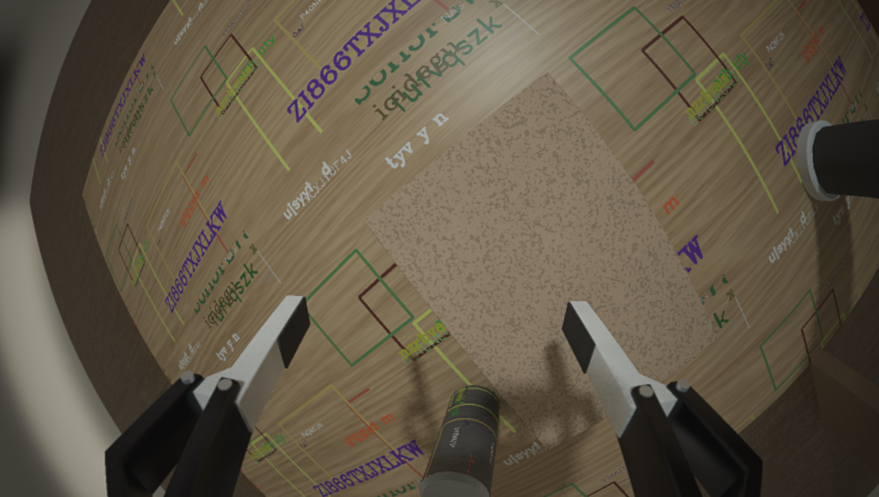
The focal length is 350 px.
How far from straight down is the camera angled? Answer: Approximately 15°.
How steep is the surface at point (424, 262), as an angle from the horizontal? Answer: Approximately 0°.
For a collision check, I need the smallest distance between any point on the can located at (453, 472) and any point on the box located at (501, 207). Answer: Approximately 2.7 centimeters.
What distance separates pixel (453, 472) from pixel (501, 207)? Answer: Approximately 19.1 centimeters.
